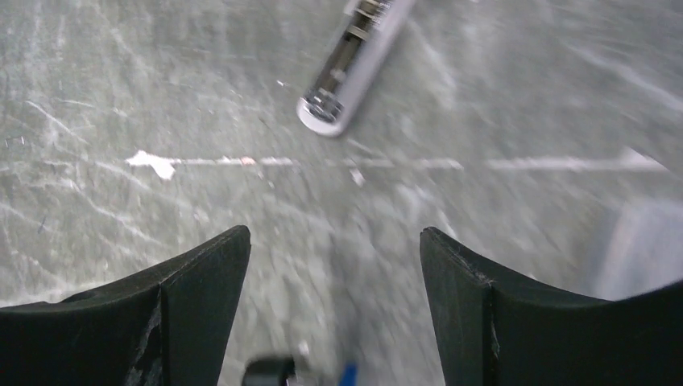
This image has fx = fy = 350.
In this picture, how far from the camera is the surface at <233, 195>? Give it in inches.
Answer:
8.7
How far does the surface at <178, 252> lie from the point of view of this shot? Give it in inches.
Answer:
8.8
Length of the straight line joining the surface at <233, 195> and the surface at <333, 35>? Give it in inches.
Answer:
4.7
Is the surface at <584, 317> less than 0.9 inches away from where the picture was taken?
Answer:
Nope.
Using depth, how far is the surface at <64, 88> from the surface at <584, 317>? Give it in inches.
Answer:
11.9
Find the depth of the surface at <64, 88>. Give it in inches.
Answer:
9.1
